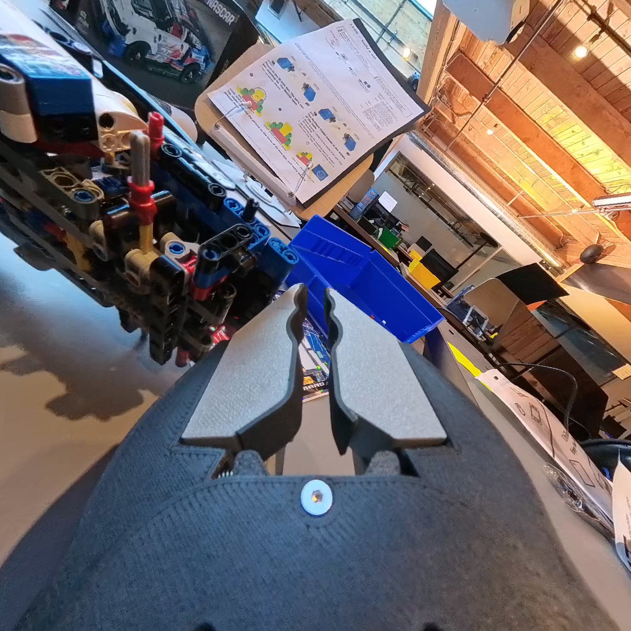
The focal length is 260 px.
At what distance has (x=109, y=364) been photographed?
0.15 m

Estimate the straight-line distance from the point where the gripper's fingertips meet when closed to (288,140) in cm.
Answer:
53.6

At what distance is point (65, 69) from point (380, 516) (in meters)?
0.16

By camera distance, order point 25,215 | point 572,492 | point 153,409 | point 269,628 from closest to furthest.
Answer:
point 269,628, point 153,409, point 25,215, point 572,492

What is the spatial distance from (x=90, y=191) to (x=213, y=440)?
103mm

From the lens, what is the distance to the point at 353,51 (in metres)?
0.62

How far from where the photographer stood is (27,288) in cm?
14.7

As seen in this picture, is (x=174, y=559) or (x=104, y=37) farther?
(x=104, y=37)

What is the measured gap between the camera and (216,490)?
5.1 cm

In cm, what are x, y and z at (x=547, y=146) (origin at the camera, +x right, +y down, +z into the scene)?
(373.5, -272.0, 425.9)

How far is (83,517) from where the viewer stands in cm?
10.2

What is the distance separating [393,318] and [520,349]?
1.175 ft

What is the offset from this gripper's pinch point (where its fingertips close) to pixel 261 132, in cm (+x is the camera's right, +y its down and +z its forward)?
(-11.1, -36.1, 39.2)

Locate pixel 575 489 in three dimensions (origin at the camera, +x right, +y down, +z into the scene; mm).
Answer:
(257, 172, 261)

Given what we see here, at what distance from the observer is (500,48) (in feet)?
11.12

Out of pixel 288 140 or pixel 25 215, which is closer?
pixel 25 215

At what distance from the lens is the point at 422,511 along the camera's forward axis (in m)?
0.05

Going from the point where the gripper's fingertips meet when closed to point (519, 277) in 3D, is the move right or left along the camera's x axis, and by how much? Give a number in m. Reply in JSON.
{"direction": "right", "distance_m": 1.200}

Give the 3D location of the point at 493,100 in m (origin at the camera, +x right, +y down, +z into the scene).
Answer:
(2.881, -3.476, 4.285)

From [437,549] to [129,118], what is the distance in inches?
6.69

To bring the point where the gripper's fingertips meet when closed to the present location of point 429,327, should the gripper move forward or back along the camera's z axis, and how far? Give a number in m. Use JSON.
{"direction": "forward", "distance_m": 0.160}

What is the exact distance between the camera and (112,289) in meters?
0.12

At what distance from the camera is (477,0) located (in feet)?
7.30

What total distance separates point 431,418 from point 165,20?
89.9 centimetres

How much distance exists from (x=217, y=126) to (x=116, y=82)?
0.47 metres

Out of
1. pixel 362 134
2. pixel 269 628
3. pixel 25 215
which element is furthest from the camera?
pixel 362 134
